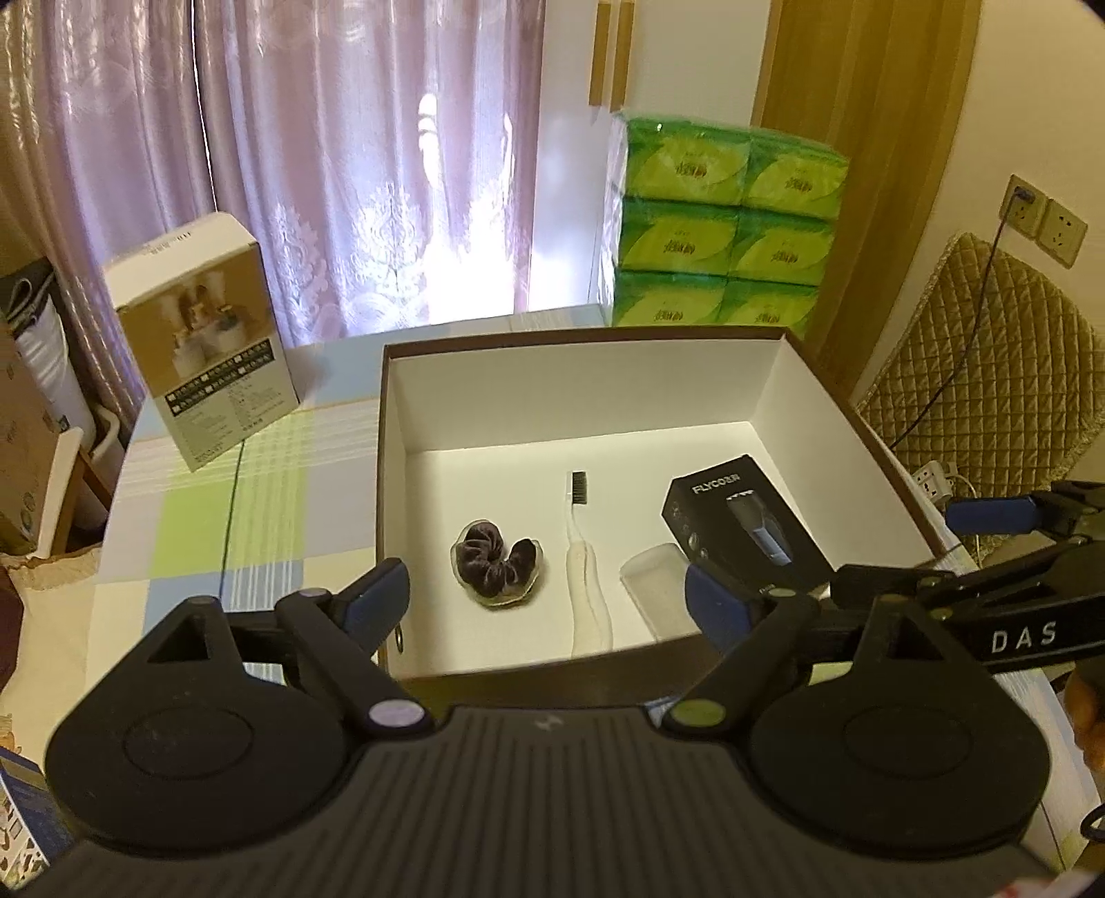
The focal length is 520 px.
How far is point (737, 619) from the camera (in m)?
0.10
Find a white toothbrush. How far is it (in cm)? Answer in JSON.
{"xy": [592, 634], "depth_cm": 33.8}
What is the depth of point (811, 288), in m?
0.55
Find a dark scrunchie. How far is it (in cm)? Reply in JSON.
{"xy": [492, 575], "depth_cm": 32.9}
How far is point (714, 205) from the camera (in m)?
0.48
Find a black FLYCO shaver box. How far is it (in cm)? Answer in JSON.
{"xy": [726, 516], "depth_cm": 36.2}
